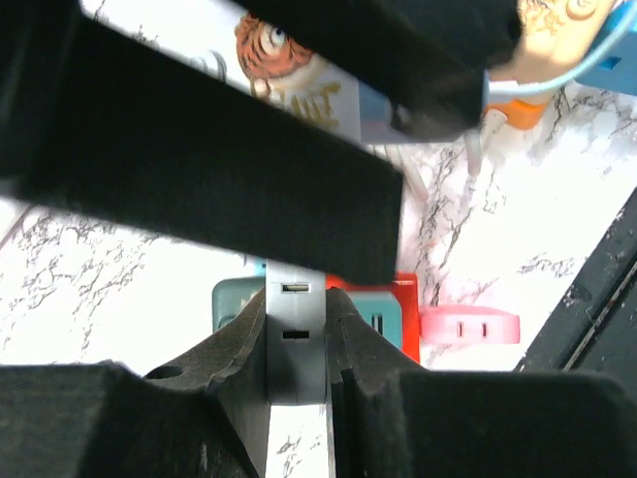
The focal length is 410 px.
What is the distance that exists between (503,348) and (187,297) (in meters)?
0.247

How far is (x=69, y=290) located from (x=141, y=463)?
39.3cm

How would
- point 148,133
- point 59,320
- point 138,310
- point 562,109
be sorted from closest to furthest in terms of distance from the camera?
point 148,133 → point 562,109 → point 138,310 → point 59,320

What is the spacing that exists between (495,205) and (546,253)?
0.046 meters

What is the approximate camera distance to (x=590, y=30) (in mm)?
189

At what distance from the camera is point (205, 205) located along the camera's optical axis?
0.153 feet

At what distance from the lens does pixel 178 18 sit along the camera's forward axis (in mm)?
364

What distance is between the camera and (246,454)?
0.292 ft

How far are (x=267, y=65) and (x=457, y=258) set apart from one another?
8.42 inches

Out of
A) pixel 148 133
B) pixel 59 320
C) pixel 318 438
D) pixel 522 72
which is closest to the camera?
pixel 148 133

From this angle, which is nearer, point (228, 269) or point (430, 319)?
point (430, 319)

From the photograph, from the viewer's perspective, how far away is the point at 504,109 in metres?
0.264

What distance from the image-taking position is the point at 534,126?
275 millimetres

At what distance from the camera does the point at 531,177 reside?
0.273 m

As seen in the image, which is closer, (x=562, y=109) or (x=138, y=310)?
(x=562, y=109)

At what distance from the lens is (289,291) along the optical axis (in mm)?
110

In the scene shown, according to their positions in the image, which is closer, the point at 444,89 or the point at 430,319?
the point at 444,89

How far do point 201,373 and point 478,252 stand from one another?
0.245 metres

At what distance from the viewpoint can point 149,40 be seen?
1.221ft

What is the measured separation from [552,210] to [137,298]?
335 mm

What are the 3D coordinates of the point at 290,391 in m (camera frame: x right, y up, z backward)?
(-0.008, -0.042, -0.112)

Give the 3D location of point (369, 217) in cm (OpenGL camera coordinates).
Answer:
(0.8, 0.3, -6.3)

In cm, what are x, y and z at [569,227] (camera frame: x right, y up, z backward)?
(16.7, 0.8, -26.5)
